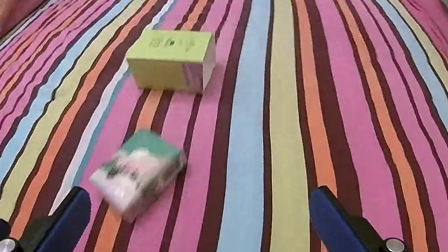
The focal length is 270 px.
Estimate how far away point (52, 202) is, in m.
0.221
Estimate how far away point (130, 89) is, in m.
0.316
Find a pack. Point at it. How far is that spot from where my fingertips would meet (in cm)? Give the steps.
Where the fingertips would meet: pixel (204, 186), depth ≈ 12.9 cm
Pack: pixel (139, 175), depth ≈ 20.7 cm
Forward = object depth − fingertip depth = 20.7 − 12.9 = 7.8 cm
Right of the fingertips ≈ -5.1 cm
Down from the fingertips ≈ 1.4 cm
Distance = √(forward² + right² + down²) = √(7.8² + (-5.1)² + 1.4²) = 9.4 cm
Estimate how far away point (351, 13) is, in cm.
40.2
